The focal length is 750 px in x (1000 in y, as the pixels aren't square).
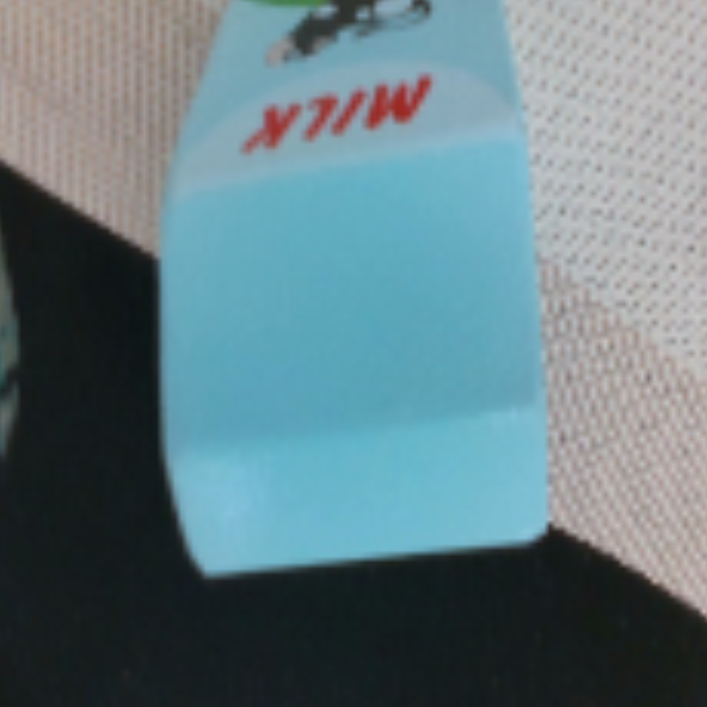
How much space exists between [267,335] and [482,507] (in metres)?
0.030

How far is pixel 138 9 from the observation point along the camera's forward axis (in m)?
0.126

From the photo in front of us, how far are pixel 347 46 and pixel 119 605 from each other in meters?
0.120

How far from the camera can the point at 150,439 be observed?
16.0 centimetres

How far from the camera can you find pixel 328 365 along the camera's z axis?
0.086m

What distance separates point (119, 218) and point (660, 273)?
0.344ft

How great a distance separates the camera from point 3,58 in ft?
0.419

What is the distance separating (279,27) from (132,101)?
3.4 centimetres

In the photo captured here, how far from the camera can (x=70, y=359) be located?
0.495 feet

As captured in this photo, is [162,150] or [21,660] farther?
[21,660]

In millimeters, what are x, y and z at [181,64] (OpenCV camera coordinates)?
(-30, -37, 130)

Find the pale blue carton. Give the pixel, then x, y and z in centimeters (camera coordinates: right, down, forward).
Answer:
(359, 316), at (0.1, -0.3, 8.6)

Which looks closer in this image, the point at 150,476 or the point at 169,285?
the point at 169,285

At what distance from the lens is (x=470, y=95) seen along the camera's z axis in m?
0.092

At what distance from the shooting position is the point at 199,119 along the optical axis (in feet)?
0.317

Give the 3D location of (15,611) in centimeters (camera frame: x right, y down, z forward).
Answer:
(-8.0, 4.6, 17.7)

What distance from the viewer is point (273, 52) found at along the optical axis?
10.7 centimetres

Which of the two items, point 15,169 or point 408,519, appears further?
point 15,169
